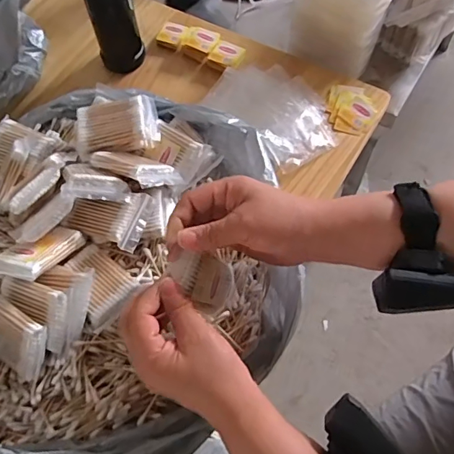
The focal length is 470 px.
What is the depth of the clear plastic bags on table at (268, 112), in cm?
65.8
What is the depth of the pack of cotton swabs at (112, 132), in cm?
52.1
